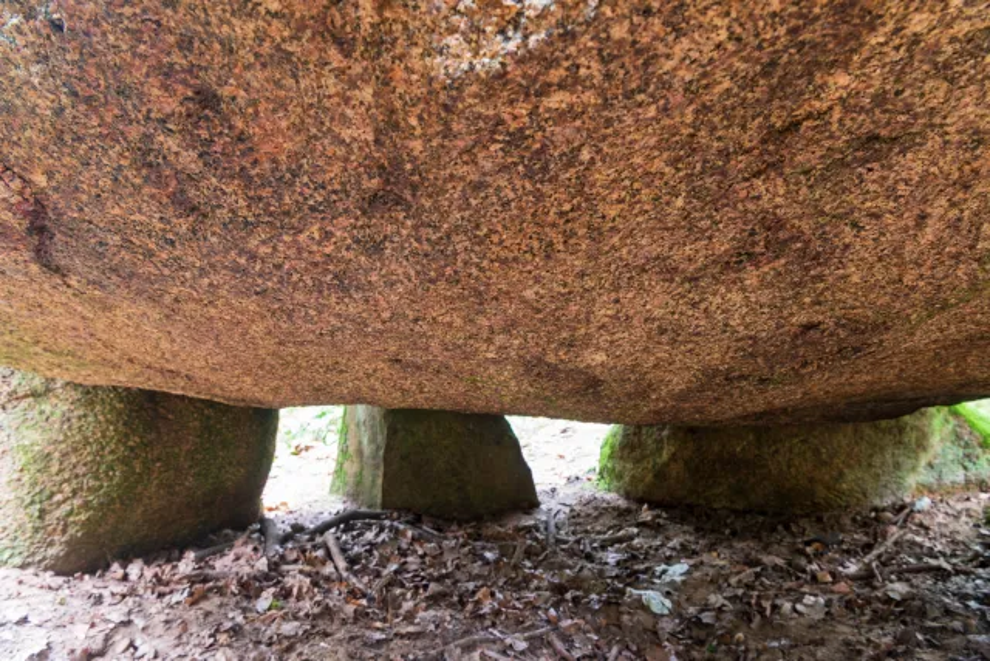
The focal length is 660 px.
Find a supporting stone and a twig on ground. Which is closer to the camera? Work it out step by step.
Supporting stone: pixel (775, 462), depth: about 214.1 cm
Twig on ground: pixel (908, 570), depth: about 175.3 cm
Comparison: 175.3 < 214.1
Closer to the camera: twig on ground
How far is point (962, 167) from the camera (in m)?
0.864
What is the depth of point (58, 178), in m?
0.939
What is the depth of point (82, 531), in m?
1.650
